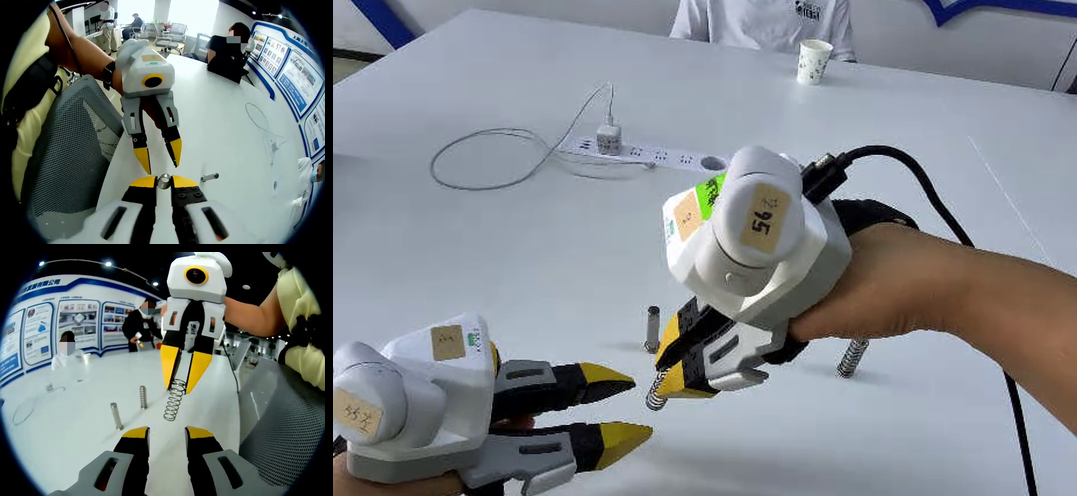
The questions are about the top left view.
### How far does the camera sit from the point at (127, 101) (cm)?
About 15.9 centimeters

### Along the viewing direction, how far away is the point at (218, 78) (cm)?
About 49.1 centimeters

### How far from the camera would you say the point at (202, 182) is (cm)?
About 21.3 centimeters

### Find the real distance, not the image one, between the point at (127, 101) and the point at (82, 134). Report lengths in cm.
About 12.5 centimeters

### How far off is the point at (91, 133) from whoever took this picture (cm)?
About 19.4 centimeters

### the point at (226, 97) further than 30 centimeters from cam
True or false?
True

